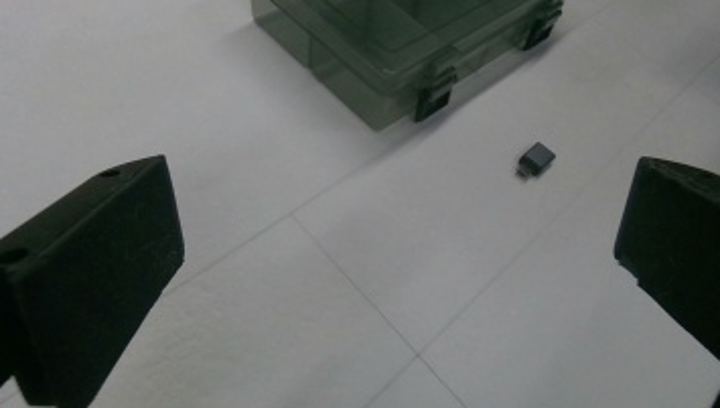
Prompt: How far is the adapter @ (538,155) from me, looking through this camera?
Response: 25.9 centimeters.

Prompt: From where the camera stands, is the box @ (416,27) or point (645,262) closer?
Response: Point (645,262).

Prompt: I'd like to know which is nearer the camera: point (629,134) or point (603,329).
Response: Point (603,329).

